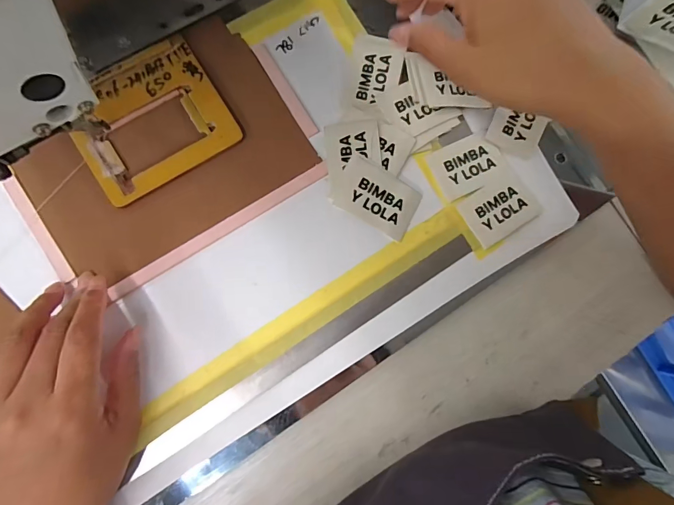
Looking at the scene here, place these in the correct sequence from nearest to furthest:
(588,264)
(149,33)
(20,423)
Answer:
(20,423)
(149,33)
(588,264)

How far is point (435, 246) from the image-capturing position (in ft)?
0.985

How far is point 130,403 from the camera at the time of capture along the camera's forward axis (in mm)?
251

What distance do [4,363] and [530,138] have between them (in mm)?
384

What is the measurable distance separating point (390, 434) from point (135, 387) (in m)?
0.188

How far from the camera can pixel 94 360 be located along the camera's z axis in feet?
0.724

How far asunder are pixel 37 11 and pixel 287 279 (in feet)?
0.636

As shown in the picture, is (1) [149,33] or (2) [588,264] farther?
(2) [588,264]

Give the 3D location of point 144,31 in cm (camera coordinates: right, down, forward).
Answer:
(-13.8, -15.7, 27.6)

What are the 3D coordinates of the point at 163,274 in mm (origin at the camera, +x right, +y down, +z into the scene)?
(-124, 15, 276)

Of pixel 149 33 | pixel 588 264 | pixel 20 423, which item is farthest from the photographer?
pixel 588 264

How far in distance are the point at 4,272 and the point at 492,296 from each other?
0.362m

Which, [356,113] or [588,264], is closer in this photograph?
[356,113]

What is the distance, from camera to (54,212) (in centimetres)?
27.6

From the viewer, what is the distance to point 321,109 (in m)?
0.302

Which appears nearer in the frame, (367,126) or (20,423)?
(20,423)

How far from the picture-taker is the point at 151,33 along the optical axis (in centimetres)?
27.8

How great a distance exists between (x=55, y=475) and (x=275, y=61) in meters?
0.301

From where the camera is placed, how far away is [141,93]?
284 mm

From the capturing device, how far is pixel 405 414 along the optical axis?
0.991 ft

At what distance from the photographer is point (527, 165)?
0.310m

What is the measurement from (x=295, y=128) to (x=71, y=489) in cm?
26.6

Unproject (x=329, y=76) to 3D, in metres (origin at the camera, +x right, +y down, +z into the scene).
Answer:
(-0.006, -0.139, 0.306)
